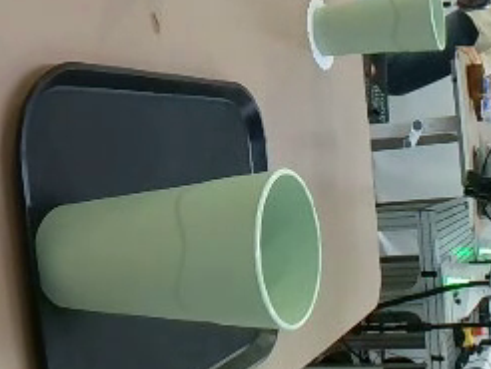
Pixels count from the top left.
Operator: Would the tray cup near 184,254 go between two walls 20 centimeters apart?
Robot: yep
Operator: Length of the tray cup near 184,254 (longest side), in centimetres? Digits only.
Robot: 17
